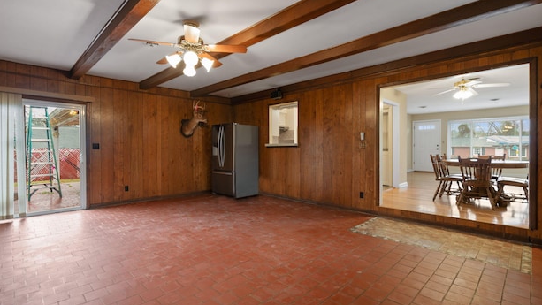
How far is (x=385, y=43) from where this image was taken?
3.05 m

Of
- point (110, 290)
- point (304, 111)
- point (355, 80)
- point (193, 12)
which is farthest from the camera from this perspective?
point (304, 111)

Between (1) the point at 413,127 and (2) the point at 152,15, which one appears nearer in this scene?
(2) the point at 152,15

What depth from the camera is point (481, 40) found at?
3.27m

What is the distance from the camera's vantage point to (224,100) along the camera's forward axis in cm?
691

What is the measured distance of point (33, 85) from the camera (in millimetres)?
4182

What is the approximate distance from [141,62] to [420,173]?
10.1 m

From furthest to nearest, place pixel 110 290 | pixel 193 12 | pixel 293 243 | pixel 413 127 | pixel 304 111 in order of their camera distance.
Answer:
pixel 413 127
pixel 304 111
pixel 293 243
pixel 193 12
pixel 110 290

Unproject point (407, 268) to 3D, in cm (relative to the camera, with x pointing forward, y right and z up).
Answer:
(250, 133, -113)

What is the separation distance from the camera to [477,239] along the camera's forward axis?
330cm

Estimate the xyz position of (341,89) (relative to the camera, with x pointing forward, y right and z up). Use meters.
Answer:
(4.82, 1.34, 1.20)

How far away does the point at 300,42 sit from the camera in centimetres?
332

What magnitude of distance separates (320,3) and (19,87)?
4897mm

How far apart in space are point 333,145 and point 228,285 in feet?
11.4

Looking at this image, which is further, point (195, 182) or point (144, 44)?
point (195, 182)

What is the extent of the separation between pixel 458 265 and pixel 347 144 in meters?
2.60

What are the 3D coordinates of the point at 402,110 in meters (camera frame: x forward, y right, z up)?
(6.78, 3.50, 1.11)

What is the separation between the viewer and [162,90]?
5686 mm

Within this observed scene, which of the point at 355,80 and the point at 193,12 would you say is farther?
the point at 355,80

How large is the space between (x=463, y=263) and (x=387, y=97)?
4370 mm

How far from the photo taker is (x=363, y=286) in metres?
2.17

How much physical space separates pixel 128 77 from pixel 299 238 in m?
4.39

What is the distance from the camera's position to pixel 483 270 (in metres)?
2.47
